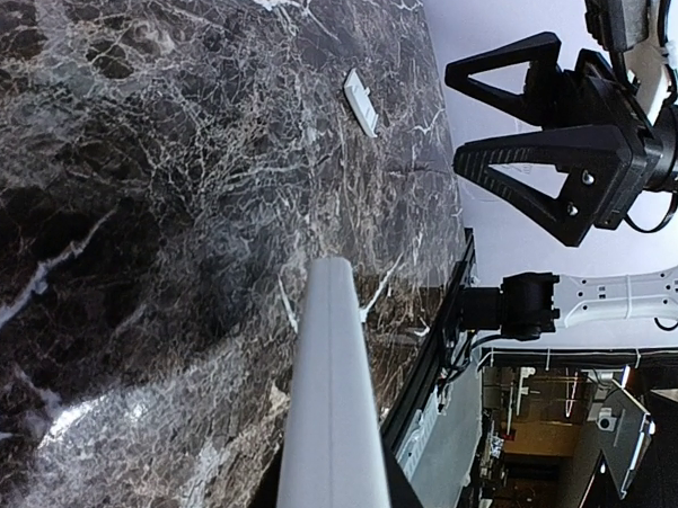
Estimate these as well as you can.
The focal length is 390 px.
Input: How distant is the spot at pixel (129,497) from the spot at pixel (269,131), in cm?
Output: 17.9 centimetres or so.
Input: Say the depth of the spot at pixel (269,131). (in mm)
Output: About 190 millimetres from the camera.
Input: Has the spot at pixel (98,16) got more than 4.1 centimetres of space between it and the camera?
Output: yes
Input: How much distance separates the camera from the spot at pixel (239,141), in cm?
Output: Close to 17.1 centimetres.
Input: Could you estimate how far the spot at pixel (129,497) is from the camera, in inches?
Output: Close to 4.3 inches.
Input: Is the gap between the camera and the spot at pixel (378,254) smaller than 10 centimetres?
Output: no
